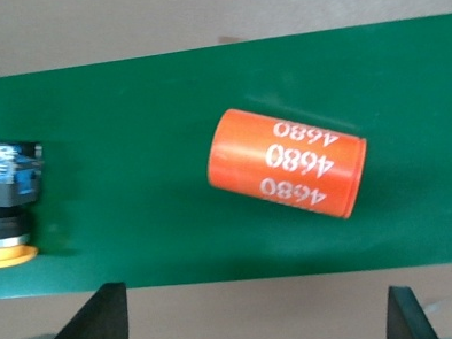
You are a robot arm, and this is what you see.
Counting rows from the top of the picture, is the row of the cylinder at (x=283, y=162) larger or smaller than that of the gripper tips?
Smaller
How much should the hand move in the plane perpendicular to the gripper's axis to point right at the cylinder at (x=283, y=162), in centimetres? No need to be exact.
1 centimeter to the right, 4 centimeters up
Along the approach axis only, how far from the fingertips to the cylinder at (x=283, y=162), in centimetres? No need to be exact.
Approx. 5 centimeters
